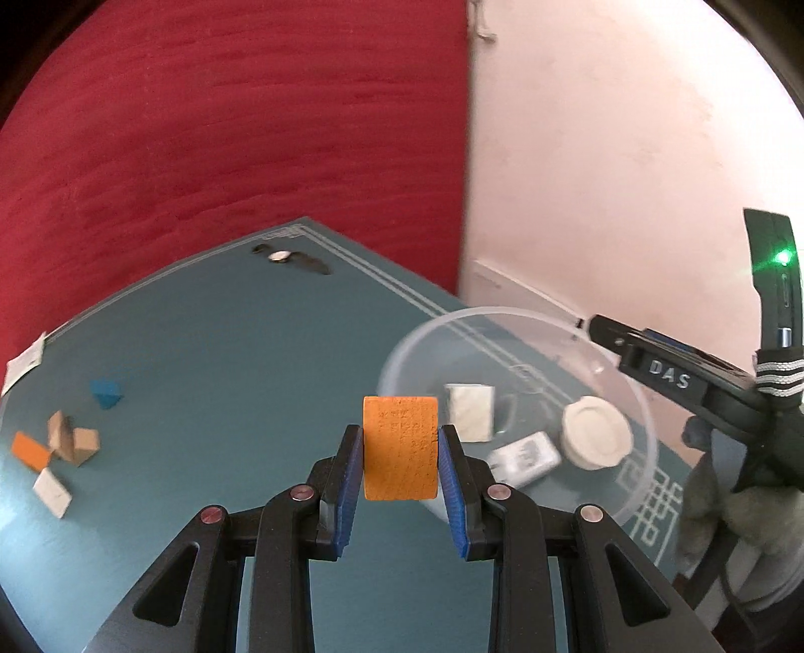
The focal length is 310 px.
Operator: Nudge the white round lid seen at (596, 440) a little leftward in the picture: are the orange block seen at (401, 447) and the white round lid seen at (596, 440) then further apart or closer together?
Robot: Closer together.
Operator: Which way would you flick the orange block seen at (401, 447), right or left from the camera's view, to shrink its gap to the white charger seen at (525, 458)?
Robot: Right.
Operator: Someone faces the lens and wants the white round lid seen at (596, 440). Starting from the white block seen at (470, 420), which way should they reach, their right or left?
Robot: Left.
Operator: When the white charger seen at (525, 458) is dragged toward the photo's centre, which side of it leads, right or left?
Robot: Left.
